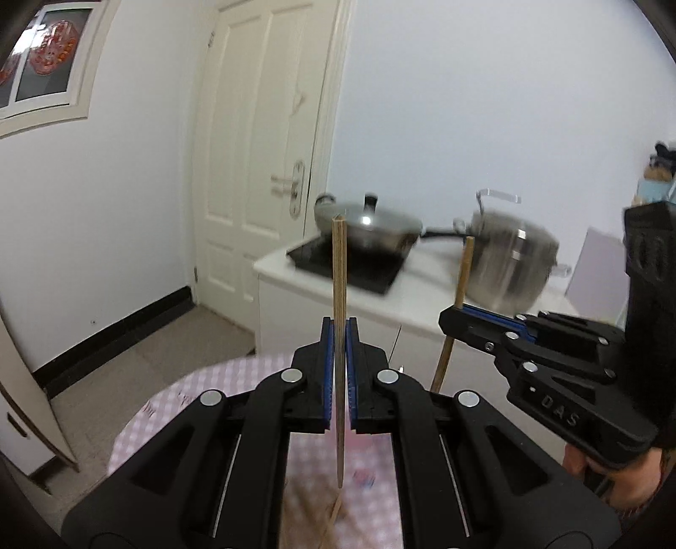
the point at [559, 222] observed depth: 70 centimetres
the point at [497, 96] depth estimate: 66 centimetres
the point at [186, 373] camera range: 107 centimetres
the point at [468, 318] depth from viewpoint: 14 centimetres
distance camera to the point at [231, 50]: 97 centimetres
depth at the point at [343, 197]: 101 centimetres
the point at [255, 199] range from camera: 118 centimetres
